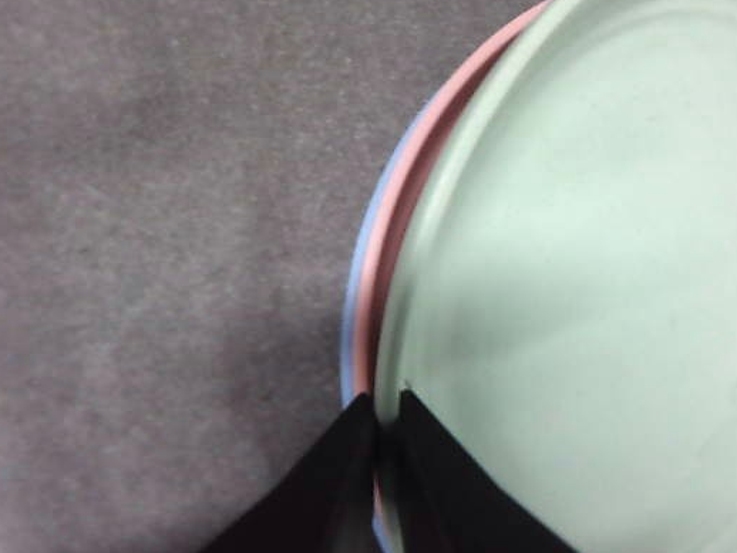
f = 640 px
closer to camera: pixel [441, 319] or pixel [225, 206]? Pixel [441, 319]
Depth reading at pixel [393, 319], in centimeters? 10.5 cm
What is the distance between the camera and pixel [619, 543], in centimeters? 17.0 cm
